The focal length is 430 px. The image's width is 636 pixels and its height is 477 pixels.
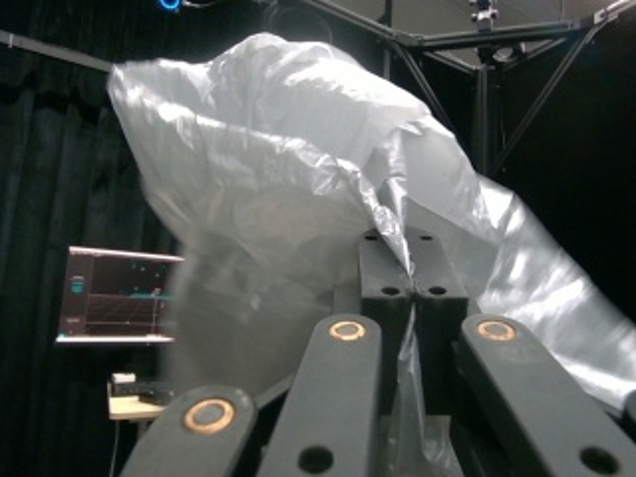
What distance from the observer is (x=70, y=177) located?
74.04 inches

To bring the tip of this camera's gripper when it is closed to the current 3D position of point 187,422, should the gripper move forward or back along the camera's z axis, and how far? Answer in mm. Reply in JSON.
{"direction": "back", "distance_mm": 55}

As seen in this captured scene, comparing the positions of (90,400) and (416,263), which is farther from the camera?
(90,400)

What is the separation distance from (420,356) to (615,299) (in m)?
1.355

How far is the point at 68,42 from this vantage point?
1972mm

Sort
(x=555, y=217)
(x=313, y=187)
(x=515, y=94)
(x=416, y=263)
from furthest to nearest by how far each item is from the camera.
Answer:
1. (x=515, y=94)
2. (x=555, y=217)
3. (x=313, y=187)
4. (x=416, y=263)

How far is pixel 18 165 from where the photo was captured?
181.6 cm

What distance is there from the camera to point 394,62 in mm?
1907

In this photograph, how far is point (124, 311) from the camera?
1673 millimetres

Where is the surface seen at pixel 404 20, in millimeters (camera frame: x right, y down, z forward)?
(393, -986, 1923)

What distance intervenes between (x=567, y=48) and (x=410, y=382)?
182.6 centimetres

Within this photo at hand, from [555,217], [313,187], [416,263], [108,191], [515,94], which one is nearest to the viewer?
[416,263]

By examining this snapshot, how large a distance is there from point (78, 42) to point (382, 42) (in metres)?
1.344

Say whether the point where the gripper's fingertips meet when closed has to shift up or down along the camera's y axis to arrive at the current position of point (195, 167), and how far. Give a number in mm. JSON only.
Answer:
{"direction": "up", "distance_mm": 30}

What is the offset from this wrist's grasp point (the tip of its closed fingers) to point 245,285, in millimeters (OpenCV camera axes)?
(-42, 8, 31)

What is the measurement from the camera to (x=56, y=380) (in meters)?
1.761

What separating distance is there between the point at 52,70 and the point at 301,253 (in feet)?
7.322

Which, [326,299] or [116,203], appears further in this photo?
[116,203]

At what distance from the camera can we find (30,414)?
171.8 cm

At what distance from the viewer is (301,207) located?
5.02 inches

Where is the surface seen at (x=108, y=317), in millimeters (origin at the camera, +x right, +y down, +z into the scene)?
(-766, 289, 1645)

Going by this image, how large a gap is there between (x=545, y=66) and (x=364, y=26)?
73.1cm

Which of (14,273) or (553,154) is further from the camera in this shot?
(14,273)

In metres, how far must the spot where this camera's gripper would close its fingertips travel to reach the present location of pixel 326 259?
0.024

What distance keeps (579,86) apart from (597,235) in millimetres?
563

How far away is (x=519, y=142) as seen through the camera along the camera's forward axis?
1.608 m

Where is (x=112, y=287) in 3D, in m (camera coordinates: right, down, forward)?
(-0.761, 0.181, 1.665)
